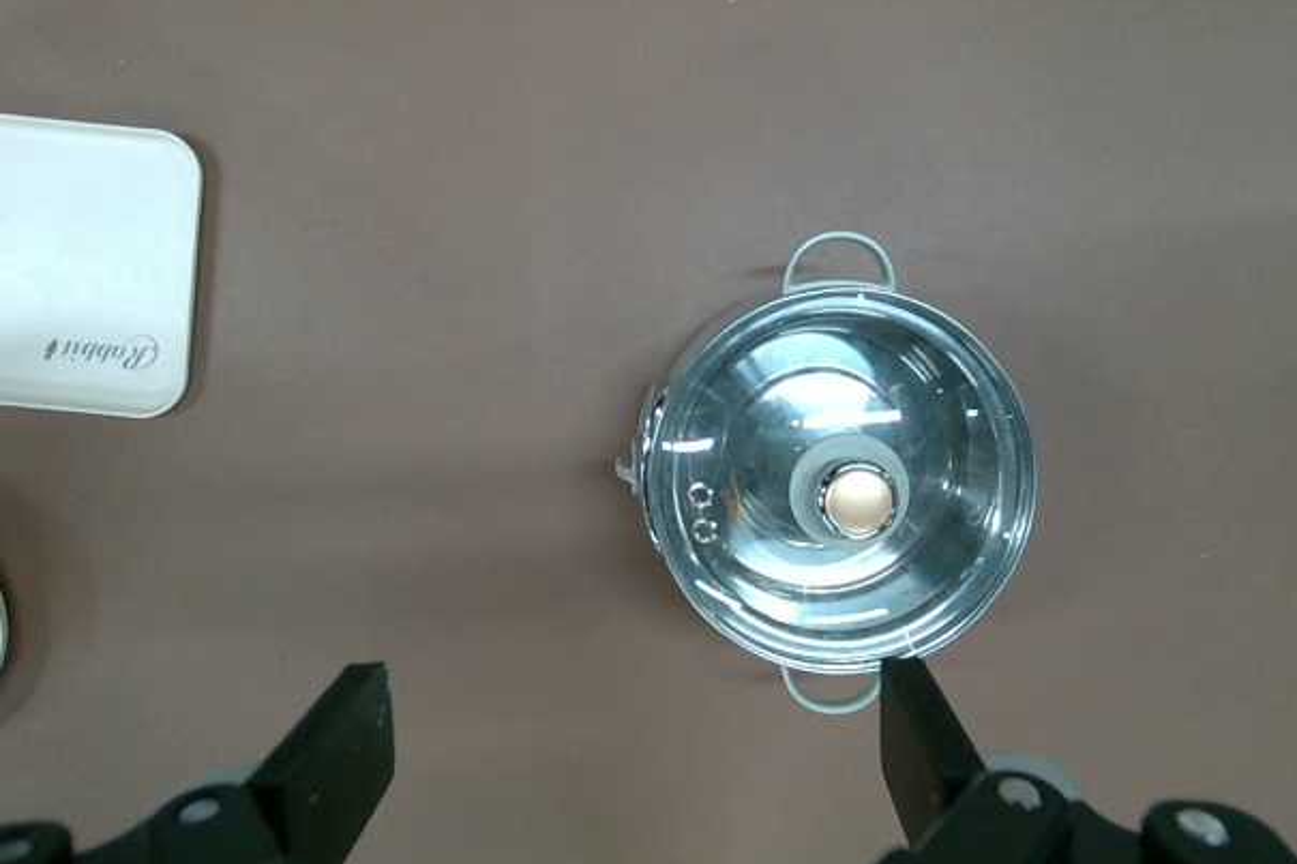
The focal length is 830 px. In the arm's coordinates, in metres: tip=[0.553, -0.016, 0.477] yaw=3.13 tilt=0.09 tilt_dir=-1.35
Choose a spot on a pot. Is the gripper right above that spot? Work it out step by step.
Pot: at (826, 466)
Spot straight below the gripper: (681, 448)
Error right in the picture ~ 0.083 m
Error up in the picture ~ -0.003 m
Picture right, in the arm's axes = (cos(yaw), sin(yaw)) = (cos(3.13), sin(3.13)) = (-1.000, 0.012)
Picture up, in the arm's axes = (-sin(yaw), cos(yaw)) = (-0.012, -1.000)
Move = error right * picture right + error up * picture up = 0.083 * (-1.000, 0.012) + (-0.003) * (-0.012, -1.000) = (-0.083, 0.004) m
Goal = tip + move = (0.553, -0.016) + (-0.083, 0.004) = (0.470, -0.012) m
Length of the move = sqrt((-0.083)**2 + 0.004**2) = 0.083 m
Lined up (within 0.02 m)? 0.083 >= 0.02, so no
